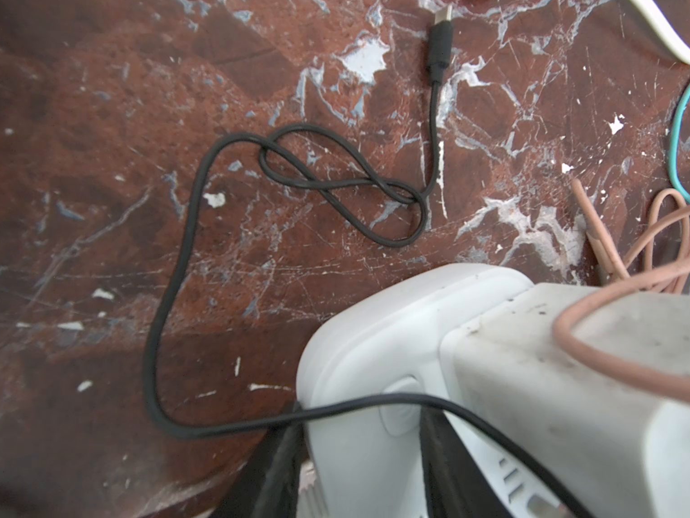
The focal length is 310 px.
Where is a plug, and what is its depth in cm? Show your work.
Location: (443, 29)
Edge pixels: (437, 83), (442, 8)
Apparent size = sqrt((442 - 437)^2 + (83 - 8)^2) = 75 px
True size: about 3.1 cm
Depth = focal length * true size / apparent size = 310 * 3.1 / 75 = 12.8 cm
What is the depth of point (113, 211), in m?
0.09
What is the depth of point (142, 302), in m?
0.10
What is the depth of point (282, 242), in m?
0.11
